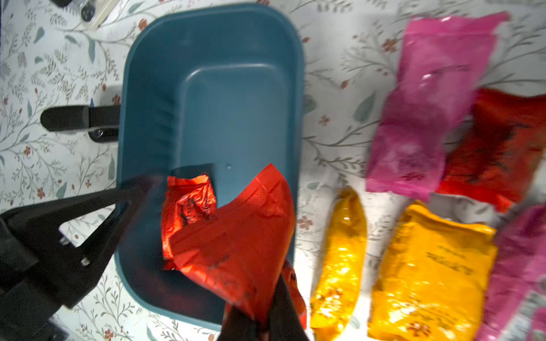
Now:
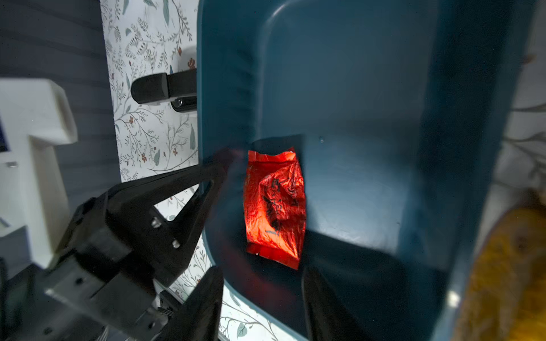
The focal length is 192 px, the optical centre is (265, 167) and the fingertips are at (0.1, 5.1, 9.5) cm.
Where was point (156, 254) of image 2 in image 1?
[61, 272]
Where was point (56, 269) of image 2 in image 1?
out of view
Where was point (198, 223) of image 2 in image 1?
[111, 241]
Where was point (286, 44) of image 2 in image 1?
[202, 96]
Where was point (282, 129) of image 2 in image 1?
[198, 158]
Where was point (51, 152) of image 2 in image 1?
out of view
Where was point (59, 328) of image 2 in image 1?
out of view
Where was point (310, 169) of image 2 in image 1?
[220, 190]
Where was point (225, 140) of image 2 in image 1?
[145, 167]
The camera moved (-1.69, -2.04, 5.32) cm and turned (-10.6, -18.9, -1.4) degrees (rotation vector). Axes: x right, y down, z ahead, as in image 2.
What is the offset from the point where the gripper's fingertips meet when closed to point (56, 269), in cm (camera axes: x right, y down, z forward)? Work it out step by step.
Same point in image 1: out of view, so can't triangulate
Estimated depth ~ 8.9 cm
Right of the camera ~ -9.7 cm
Down from the camera ~ 4.5 cm
From the fingertips = (right, down, depth) - fingertips = (-9.7, 4.5, 8.9) - (0.1, 5.1, 9.5) = (-9.8, -0.6, -0.6) cm
Is that point where the fingertips would close? no
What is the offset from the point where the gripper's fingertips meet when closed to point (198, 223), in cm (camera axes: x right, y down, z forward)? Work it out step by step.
Same point in image 1: (111, 241)
Lens distortion: small
With the camera's turn undone = (111, 241) rotated by (10.6, 18.9, 1.4) degrees = (199, 191)
Shift in y = 191 - 223 = -32 px
Pixels from centre = 191 - 167 = 24 px
Depth = (focal length * move down - pixels from centre * move ahead) / shift = (192 * (-2.04) - 24 * 5.32) / (-32) = (-391.68 - 127.68) / (-32) = -519.36 / (-32) = 16.2 cm
Right of the camera ~ -5.7 cm
Down from the camera ~ 4.4 cm
From the fingertips = (right, down, depth) - fingertips = (-5.7, 4.4, 16.2) - (0.1, 5.1, 9.5) = (-5.8, -0.7, 6.7) cm
Is that point where the fingertips would close? no
